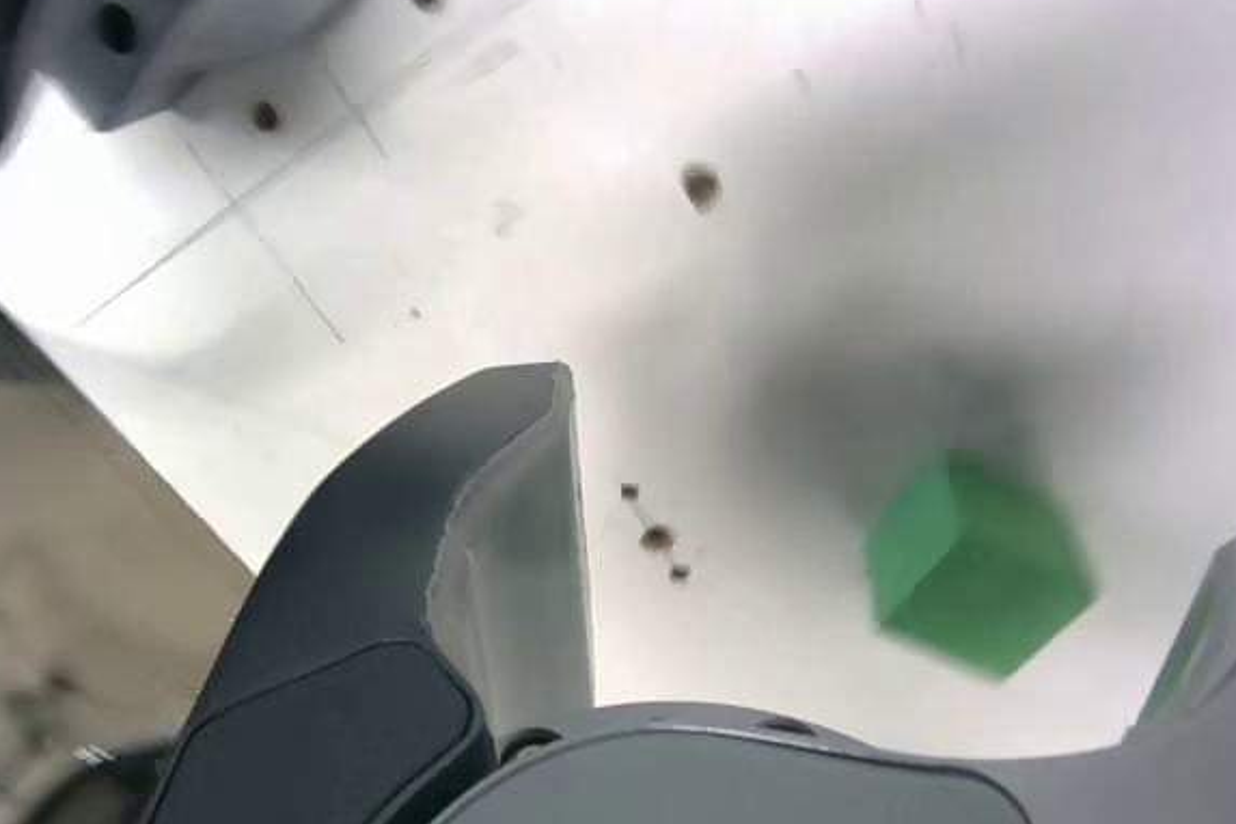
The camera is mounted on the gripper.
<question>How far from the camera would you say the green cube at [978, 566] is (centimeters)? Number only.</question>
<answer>21</answer>
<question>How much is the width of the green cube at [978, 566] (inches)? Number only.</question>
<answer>2</answer>
